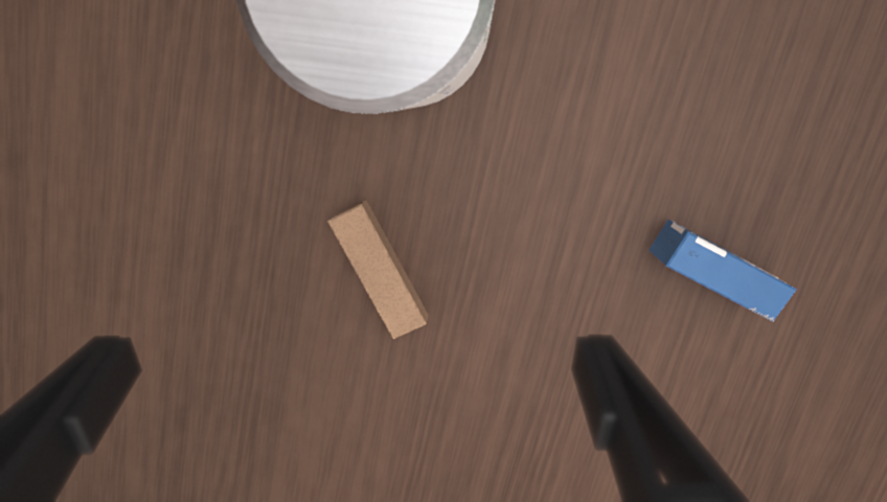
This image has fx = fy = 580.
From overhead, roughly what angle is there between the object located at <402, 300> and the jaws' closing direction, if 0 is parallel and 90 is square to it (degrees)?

63

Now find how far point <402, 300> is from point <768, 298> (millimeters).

167

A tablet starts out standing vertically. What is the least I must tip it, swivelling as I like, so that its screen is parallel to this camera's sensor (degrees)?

75

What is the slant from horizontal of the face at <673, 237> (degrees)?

90

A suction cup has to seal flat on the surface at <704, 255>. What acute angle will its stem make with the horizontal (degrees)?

90

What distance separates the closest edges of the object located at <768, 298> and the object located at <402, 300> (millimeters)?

114

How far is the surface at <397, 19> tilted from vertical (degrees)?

90

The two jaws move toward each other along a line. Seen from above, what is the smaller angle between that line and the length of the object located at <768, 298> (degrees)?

27

